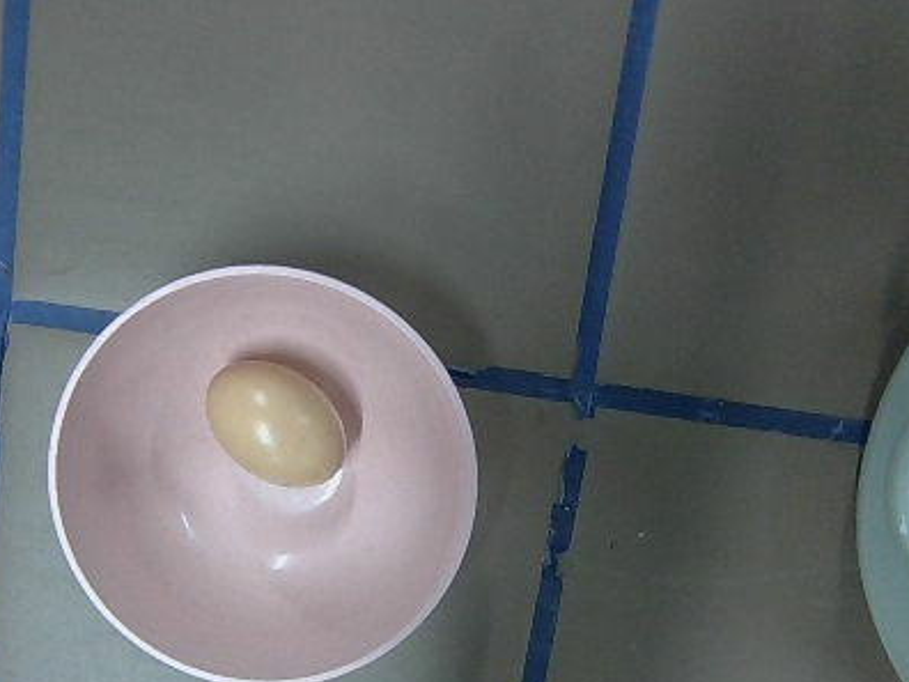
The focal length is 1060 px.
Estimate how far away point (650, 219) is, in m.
0.415
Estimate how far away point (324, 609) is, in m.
0.420
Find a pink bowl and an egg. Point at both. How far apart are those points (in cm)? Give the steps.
Pink bowl: pixel (258, 584), depth ≈ 43.0 cm
Egg: pixel (274, 419), depth ≈ 39.7 cm
Difference across the image ≈ 6.5 cm
Depth difference = 43.0 - 39.7 = 3.3 cm
Distance = sqrt(difference across the image^2 + depth difference^2) = sqrt(6.5^2 + 3.3^2) = 7.3 cm
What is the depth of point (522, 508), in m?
0.434
